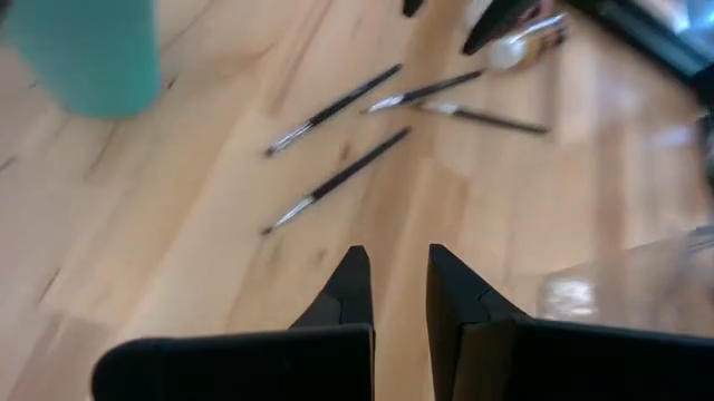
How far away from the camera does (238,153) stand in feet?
0.740

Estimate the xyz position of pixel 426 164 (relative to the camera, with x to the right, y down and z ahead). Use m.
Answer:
(0.052, -0.031, 0.278)

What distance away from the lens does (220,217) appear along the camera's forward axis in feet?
0.688

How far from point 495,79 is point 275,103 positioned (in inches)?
8.41

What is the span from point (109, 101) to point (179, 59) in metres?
0.057

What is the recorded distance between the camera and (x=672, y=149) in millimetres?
419

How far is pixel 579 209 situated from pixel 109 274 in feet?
1.178

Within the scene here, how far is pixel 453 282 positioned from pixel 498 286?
8.18 inches

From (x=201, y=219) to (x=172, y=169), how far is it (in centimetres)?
3.4

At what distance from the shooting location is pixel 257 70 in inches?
9.78

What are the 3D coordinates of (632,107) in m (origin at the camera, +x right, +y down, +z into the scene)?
(0.317, -0.113, 0.416)

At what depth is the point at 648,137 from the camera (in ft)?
1.339

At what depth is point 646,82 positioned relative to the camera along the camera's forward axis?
1.462ft

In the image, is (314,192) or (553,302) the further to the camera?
(553,302)

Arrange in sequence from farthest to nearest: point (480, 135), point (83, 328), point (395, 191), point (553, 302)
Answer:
1. point (480, 135)
2. point (553, 302)
3. point (395, 191)
4. point (83, 328)

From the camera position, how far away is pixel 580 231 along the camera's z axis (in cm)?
31.8

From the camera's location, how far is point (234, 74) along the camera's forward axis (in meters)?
0.241

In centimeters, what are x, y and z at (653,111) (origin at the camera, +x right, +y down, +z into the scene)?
(35.4, -11.1, 43.0)

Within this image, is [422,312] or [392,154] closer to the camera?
[422,312]

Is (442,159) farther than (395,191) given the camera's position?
Yes

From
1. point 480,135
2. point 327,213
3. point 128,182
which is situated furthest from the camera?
point 480,135

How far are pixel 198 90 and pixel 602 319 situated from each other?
1.158 ft

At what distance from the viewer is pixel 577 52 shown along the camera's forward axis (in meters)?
0.408
